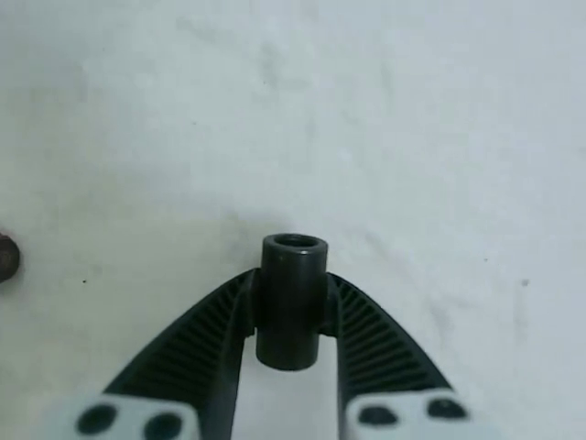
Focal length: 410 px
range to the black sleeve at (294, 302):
11.8 centimeters
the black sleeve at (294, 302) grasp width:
1.9 centimeters
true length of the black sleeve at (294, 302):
4.1 centimeters
